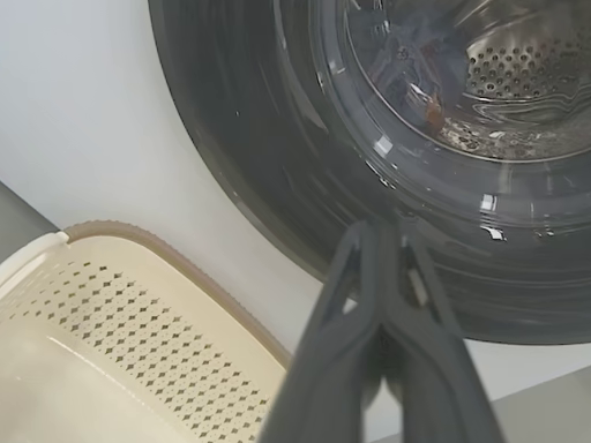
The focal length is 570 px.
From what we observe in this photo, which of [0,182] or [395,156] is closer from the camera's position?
[395,156]

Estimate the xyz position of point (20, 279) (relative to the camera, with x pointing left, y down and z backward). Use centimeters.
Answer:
(17.2, 3.5, -39.7)

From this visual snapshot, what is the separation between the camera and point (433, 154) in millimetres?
427

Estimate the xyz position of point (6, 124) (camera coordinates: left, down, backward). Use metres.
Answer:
(0.229, -0.080, -0.484)

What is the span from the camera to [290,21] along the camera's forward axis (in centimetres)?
34.9

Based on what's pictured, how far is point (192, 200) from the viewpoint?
0.477 meters

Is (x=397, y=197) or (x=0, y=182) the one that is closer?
(x=397, y=197)

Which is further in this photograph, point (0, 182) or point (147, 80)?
point (0, 182)

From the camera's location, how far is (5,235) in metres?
0.535

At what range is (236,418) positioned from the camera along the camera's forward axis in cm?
54.5

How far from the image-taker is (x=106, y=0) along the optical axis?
1.255ft

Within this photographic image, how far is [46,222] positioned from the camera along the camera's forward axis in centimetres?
56.0

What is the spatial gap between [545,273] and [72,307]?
38.1 cm

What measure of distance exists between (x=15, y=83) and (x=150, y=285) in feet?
0.614

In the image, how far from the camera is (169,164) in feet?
1.508

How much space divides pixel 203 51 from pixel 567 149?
270mm

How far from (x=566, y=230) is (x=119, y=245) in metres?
0.332

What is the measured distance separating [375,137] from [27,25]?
0.261 meters

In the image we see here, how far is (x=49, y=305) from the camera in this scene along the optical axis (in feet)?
1.665

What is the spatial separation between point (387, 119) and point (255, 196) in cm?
11.4

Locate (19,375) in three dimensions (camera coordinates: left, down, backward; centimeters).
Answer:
(21.3, 11.9, -50.3)
